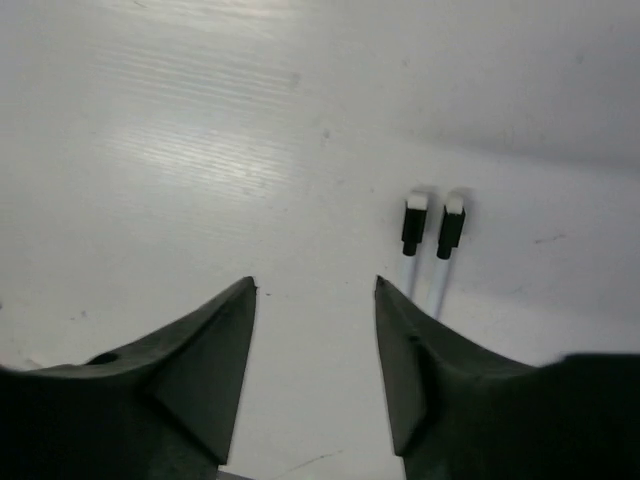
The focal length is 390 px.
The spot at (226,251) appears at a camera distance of 285 millimetres.
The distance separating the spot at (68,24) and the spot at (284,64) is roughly 133 millimetres.
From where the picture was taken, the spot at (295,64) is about 219 millimetres away.
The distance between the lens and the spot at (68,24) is 230 millimetres.
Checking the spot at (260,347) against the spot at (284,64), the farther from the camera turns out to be the spot at (260,347).
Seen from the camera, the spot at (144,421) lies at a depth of 63 millimetres.
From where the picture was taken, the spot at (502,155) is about 221 millimetres away.
